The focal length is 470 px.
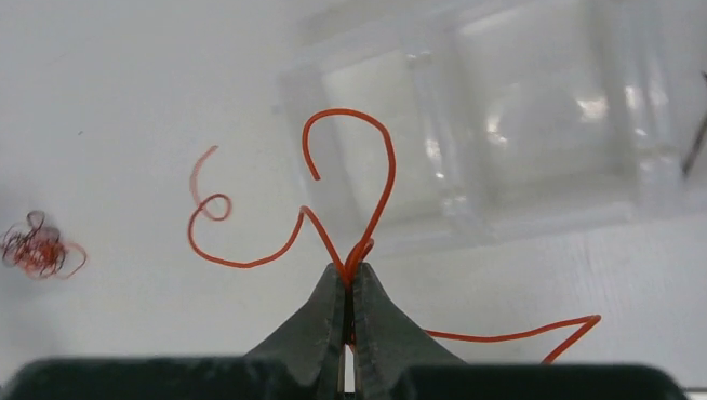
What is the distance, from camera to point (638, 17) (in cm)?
25.7

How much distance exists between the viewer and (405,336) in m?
0.085

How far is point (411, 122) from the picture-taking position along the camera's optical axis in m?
0.397

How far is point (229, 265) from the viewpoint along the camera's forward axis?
1.715 feet

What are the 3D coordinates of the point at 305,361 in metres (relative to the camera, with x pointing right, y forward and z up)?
(-0.007, 0.072, -0.025)

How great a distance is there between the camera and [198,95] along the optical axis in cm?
48.2

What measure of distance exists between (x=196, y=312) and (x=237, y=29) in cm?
33.1

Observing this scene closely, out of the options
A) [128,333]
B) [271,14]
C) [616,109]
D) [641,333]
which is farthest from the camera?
[128,333]

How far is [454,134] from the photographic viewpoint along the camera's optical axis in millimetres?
315

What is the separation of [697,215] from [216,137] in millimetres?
426

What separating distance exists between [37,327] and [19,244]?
0.140 metres

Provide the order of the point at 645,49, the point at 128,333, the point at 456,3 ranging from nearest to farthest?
the point at 645,49 < the point at 456,3 < the point at 128,333

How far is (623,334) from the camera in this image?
1.220 ft

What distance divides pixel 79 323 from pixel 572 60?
704 mm

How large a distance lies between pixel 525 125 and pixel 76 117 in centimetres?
51.1

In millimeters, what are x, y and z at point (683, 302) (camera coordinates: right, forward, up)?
(251, 349, -78)

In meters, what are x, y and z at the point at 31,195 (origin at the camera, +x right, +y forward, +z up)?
(-0.442, 0.637, 0.006)

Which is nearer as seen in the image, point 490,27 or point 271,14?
point 490,27

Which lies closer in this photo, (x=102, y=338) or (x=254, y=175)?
(x=254, y=175)

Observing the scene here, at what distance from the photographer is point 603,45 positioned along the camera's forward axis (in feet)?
1.071

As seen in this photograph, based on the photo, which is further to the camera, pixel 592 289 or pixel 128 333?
pixel 128 333

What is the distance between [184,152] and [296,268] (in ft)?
0.579

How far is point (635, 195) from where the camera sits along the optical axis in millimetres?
285
